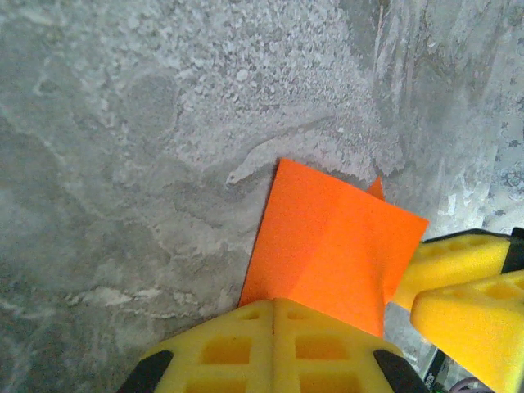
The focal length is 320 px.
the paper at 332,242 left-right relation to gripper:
right
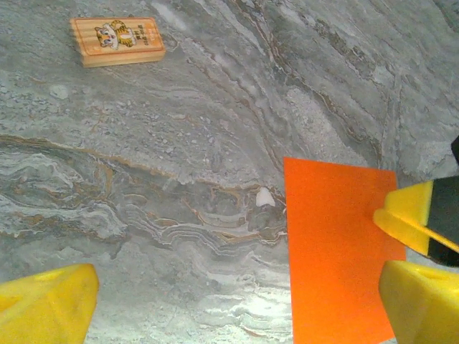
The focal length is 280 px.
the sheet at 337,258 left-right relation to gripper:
right
